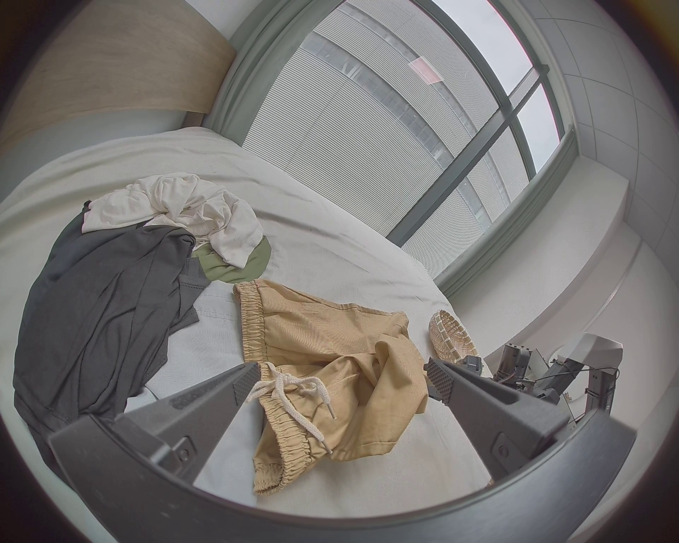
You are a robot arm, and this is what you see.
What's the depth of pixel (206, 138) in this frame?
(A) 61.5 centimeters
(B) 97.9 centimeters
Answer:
(A)
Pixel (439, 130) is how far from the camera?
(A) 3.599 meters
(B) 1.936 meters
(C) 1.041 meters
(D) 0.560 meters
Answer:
(C)
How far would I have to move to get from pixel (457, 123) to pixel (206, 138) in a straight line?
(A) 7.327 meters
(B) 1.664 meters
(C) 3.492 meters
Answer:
(B)
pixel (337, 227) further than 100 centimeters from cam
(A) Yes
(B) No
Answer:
(B)
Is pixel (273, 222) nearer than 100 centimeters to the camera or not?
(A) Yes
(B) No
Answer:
(A)
